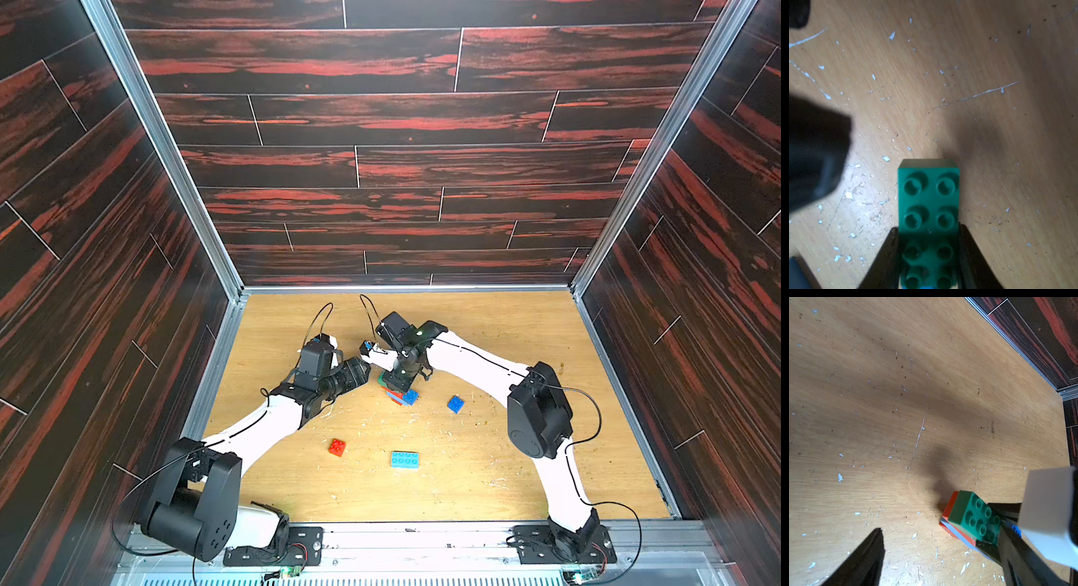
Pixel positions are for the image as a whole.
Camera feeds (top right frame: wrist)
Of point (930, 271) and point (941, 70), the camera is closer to point (930, 271).
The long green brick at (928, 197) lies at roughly 8 centimeters from the camera.
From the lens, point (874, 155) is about 16 centimeters away.
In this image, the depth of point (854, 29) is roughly 14 centimeters.
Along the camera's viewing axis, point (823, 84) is 14 centimeters out.
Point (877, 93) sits 15 centimeters from the camera.
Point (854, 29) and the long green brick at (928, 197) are 15 centimeters apart.
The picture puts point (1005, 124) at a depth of 17 centimeters.
